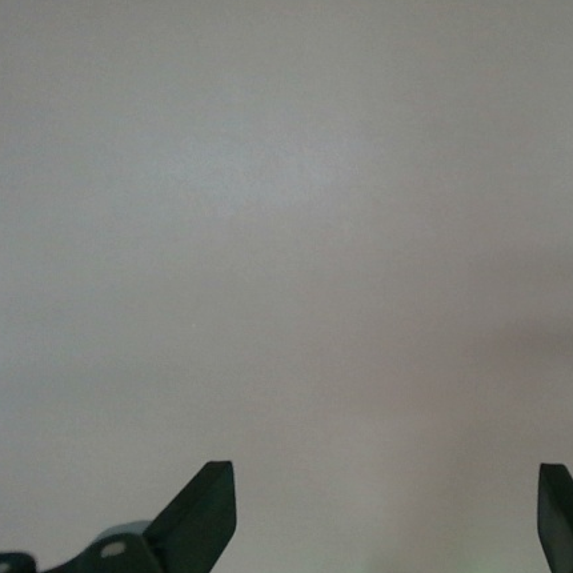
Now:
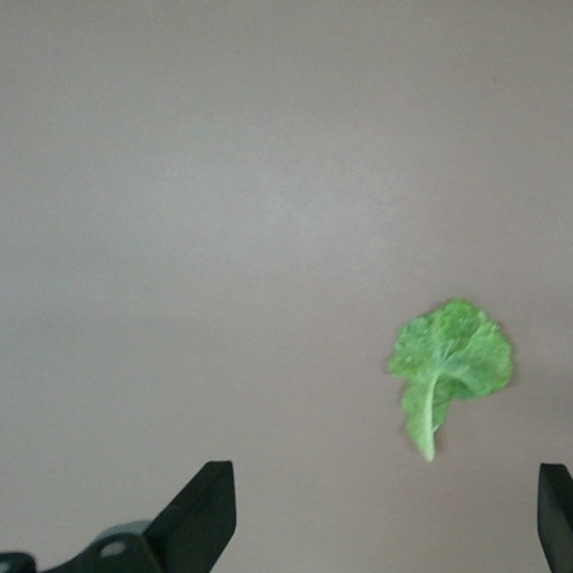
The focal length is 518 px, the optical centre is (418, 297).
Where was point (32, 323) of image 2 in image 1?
[36, 255]
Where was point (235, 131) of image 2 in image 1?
[187, 33]
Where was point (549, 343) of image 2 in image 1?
[516, 182]
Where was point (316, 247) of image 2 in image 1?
[286, 131]
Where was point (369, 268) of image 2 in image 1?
[340, 142]
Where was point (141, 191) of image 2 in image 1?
[111, 108]
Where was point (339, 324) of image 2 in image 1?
[321, 201]
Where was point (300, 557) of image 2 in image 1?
[327, 421]
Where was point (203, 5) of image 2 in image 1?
out of view
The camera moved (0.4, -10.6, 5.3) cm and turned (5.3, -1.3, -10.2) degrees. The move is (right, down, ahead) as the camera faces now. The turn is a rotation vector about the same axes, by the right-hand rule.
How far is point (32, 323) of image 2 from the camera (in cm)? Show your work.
Match in image 1: (36, 255)
Lens distortion: small
With the camera's turn undone = (36, 255) rotated by (-5.3, 1.3, 10.2) degrees = (66, 239)
Disparity in y = 239 - 323 = -84 px
Pixels from centre = 239 - 297 = -58 px
Depth = (focal length * move down - pixels from centre * move ahead) / disparity = (518 * (-10.6) - (-58) * 5.3) / (-84) = (-5490.8 - (-307.4)) / (-84) = -5183.4 / (-84) = 61.7 cm
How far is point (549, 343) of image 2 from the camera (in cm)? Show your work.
Match in image 1: (516, 182)
Lens distortion: small
With the camera's turn undone = (516, 182) rotated by (-5.3, 1.3, 10.2) degrees = (541, 251)
Disparity in y = 251 - 343 = -92 px
Pixels from centre = 251 - 297 = -46 px
Depth = (focal length * move down - pixels from centre * move ahead) / disparity = (518 * (-10.6) - (-46) * 5.3) / (-92) = (-5490.8 - (-243.8)) / (-92) = -5247 / (-92) = 57.0 cm
